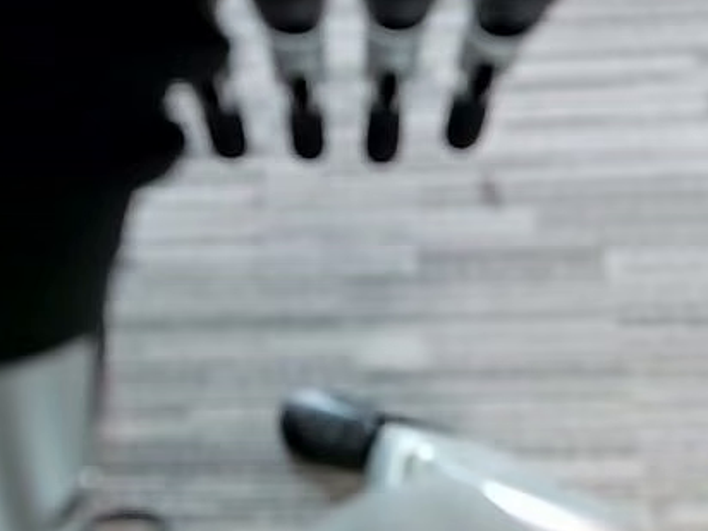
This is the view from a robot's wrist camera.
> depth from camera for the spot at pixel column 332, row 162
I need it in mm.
689 mm
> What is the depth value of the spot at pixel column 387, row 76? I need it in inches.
5.6 in
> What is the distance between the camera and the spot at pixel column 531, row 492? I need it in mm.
200 mm
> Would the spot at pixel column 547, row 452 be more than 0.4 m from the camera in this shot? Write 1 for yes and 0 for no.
1
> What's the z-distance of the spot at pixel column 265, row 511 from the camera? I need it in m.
0.576 m
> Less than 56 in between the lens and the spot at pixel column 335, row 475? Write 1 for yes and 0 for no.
1
